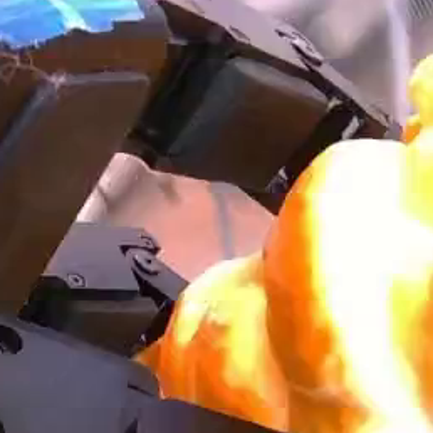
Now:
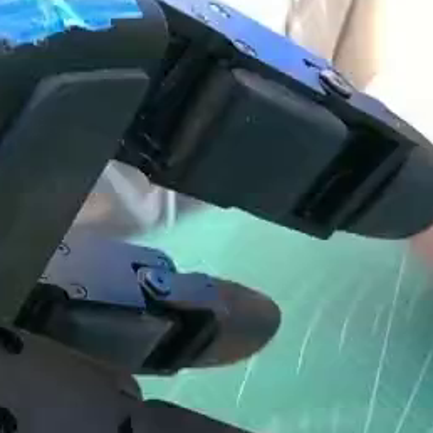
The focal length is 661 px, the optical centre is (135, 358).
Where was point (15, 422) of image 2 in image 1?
on the gripper
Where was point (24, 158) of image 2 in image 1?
on the gripper
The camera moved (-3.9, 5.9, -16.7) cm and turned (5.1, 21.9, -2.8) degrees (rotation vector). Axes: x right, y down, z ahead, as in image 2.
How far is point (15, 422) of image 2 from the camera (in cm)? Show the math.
Match in image 1: it moves with the camera, so can't triangulate
Depth by eye ≈ 6.5 cm
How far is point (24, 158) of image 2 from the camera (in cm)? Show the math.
Match in image 1: it moves with the camera, so can't triangulate
Depth by eye ≈ 6.5 cm
